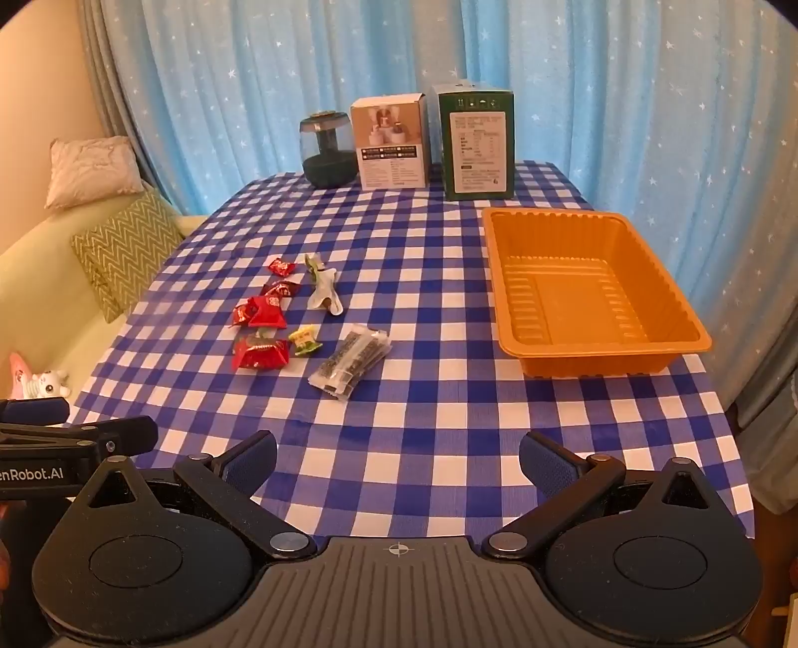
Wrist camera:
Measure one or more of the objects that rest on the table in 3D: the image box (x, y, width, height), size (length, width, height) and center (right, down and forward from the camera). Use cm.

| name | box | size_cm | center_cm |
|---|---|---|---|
| clear plastic snack package | [308, 324, 83, 77] | [8.3, 4.3, 2.1] | [-4.5, 3.9, 36.9] |

